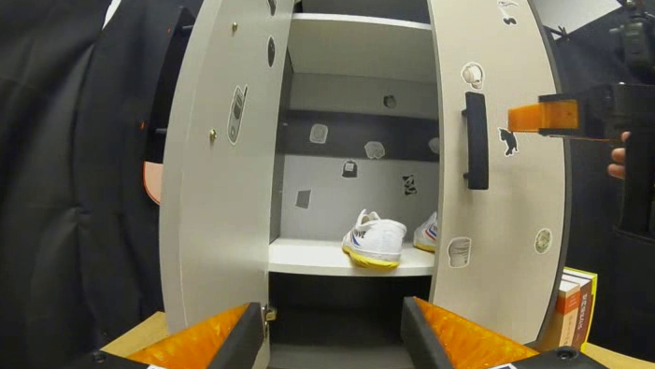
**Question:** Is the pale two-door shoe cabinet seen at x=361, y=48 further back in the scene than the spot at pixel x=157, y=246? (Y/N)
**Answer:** N.

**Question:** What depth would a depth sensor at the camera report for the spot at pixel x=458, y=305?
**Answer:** 0.395 m.

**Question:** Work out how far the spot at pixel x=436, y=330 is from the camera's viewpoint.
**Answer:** 0.113 m.

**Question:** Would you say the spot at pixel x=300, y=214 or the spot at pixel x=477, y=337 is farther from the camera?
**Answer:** The spot at pixel x=300, y=214.

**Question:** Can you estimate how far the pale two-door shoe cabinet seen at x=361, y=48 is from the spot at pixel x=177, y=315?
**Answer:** 0.543 m.

